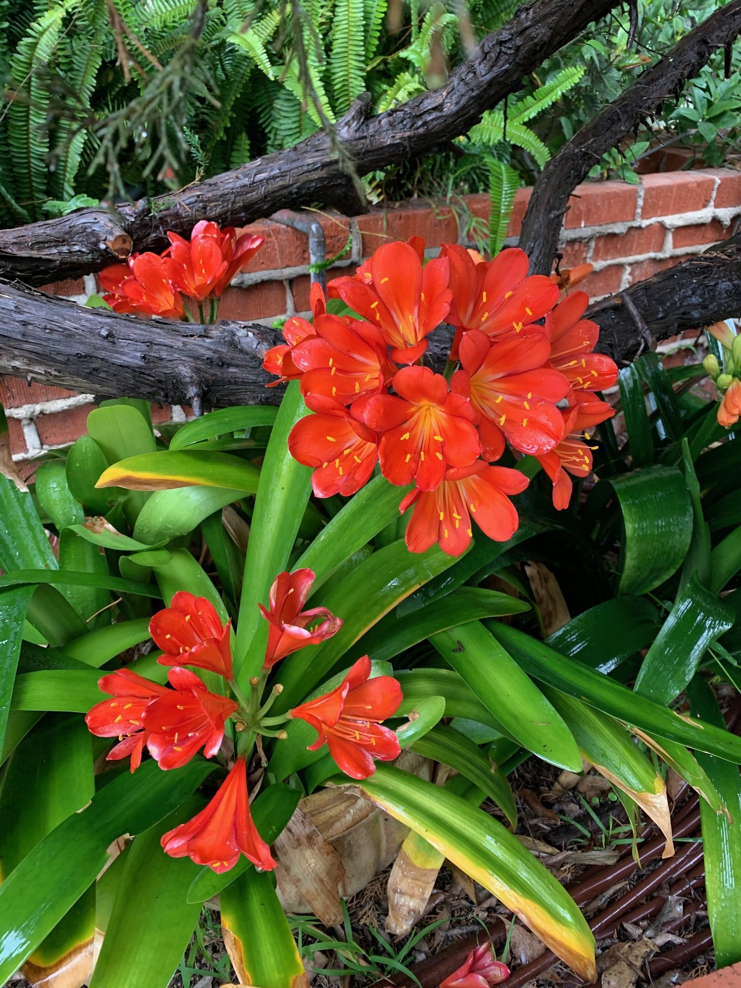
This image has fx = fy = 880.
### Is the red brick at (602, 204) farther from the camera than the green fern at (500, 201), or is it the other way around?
The red brick

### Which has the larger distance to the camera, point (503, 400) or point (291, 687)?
Point (291, 687)

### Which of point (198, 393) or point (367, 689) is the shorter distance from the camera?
Point (367, 689)

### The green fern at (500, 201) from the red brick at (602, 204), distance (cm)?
Approx. 49 centimetres

